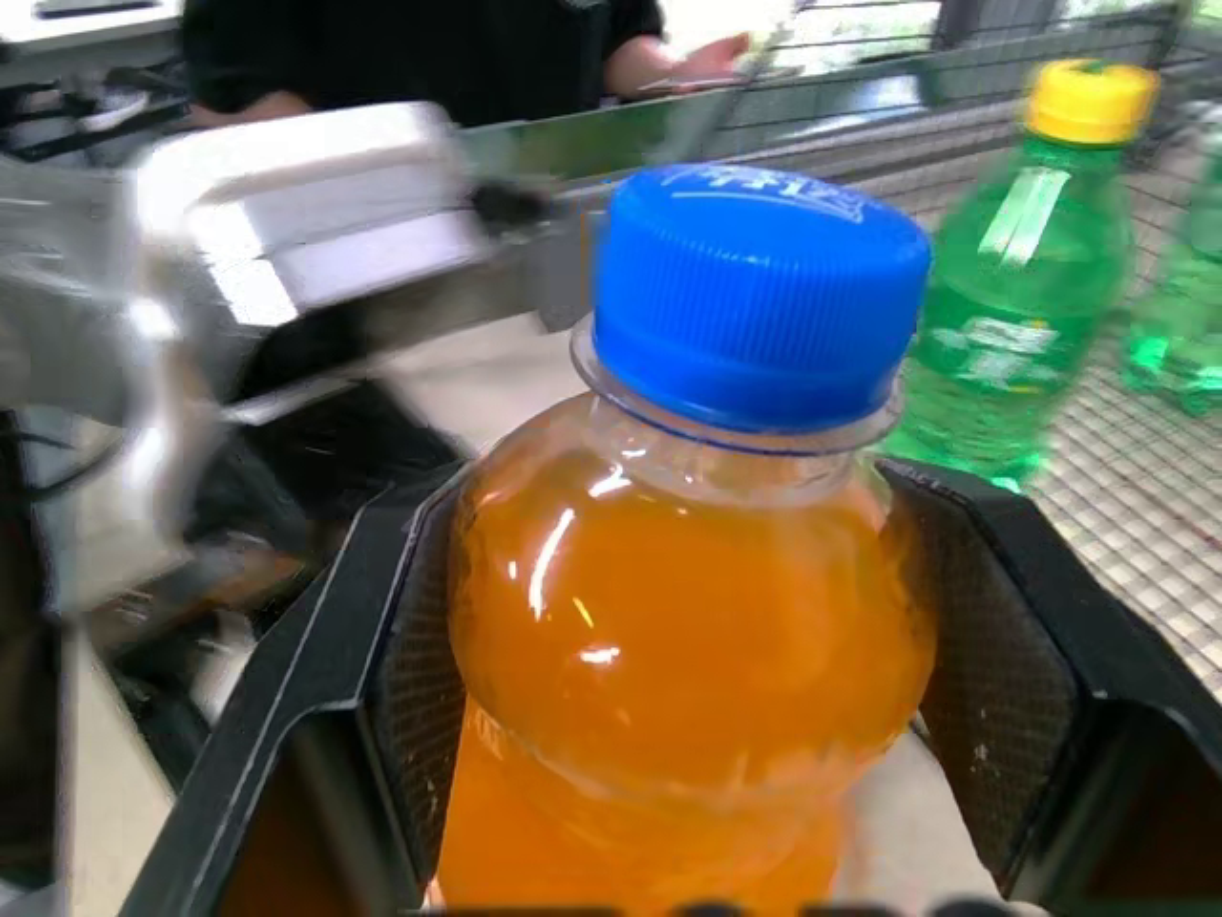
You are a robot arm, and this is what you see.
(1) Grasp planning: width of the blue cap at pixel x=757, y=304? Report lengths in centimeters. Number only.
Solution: 2.8
